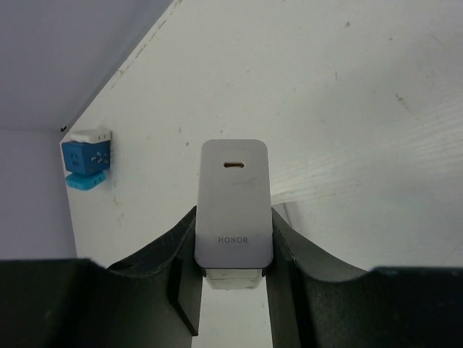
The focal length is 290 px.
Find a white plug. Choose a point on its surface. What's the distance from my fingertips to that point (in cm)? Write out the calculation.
Where the fingertips would meet: pixel (234, 212), depth: about 14.9 cm
White plug: pixel (234, 248), depth: about 10.2 cm
Ahead = object depth - fingertip depth = 10.2 - 14.9 = -4.7 cm
Right of the fingertips: about 0.0 cm
Down from the fingertips: about 0.7 cm
Straight-line distance = sqrt(ahead^2 + right^2 + down^2) = sqrt((-4.7)^2 + 0.0^2 + 0.7^2) = 4.8 cm
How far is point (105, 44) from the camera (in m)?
0.516
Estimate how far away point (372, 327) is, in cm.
3.8
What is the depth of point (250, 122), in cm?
32.4
